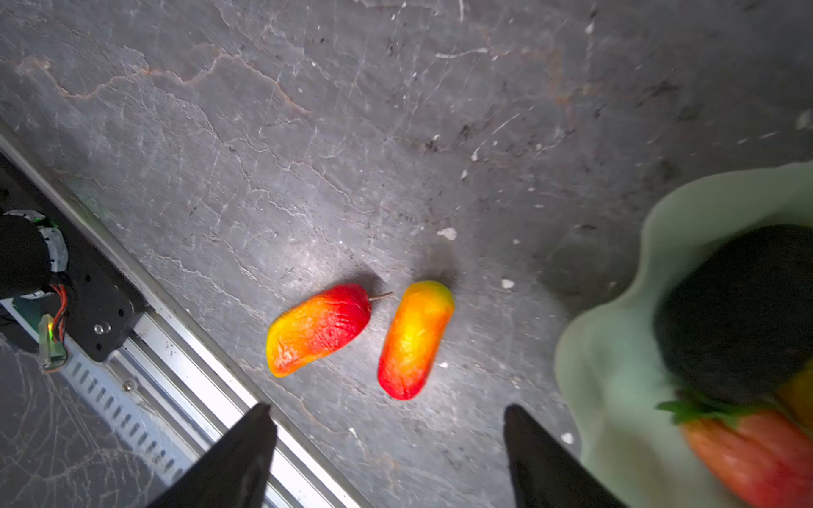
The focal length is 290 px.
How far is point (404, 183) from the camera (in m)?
0.198
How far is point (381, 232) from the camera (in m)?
0.205
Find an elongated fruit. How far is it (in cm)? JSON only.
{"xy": [424, 313], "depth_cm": 17.4}
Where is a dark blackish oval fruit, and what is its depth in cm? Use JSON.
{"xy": [726, 304], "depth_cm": 14.9}
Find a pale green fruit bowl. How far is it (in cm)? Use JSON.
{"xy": [614, 378], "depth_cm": 18.2}
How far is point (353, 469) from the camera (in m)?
0.233
